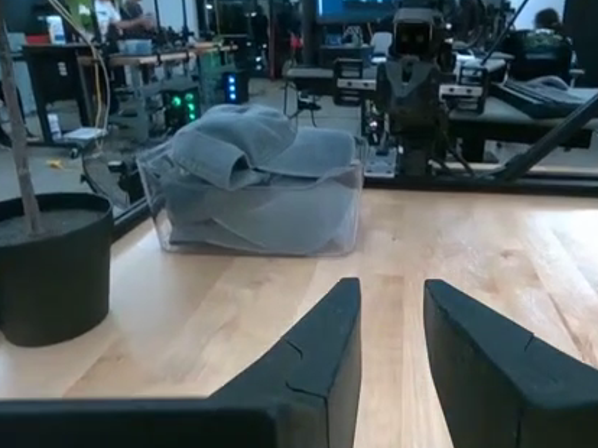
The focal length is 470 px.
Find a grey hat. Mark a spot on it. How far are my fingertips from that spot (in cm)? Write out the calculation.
Where the fingertips would meet: at (386, 293), depth: about 11.0 cm
Grey hat: at (241, 146), depth: about 50.0 cm
Ahead = object depth - fingertip depth = 50.0 - 11.0 = 39.0 cm
Right of the fingertips: about -11.9 cm
Down from the fingertips: about -8.9 cm
Distance = sqrt(ahead^2 + right^2 + down^2) = sqrt(39.0^2 + (-11.9)^2 + (-8.9)^2) = 41.7 cm
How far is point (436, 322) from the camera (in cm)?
9.2
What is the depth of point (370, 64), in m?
0.582
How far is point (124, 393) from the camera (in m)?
0.324
